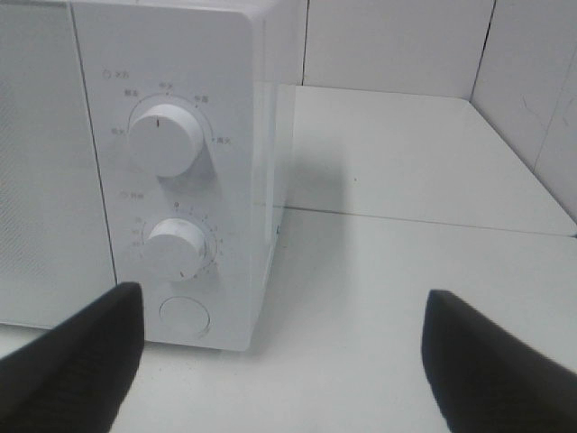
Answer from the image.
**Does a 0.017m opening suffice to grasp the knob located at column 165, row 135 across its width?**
No.

